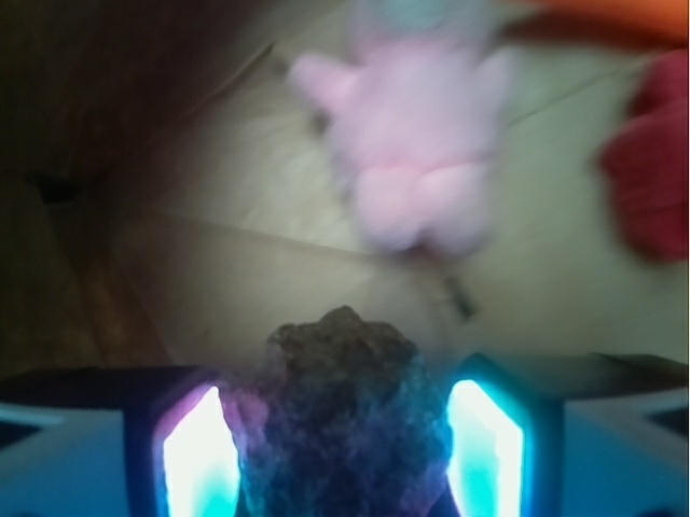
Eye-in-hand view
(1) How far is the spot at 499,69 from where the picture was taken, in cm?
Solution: 8.6 centimeters.
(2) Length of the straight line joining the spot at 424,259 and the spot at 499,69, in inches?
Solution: 2.2 inches.
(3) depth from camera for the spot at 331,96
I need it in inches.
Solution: 3.4 inches.
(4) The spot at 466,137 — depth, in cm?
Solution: 7.9 centimeters.
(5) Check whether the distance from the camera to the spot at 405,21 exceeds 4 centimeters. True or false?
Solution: True.
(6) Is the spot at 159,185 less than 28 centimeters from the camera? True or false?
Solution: True.
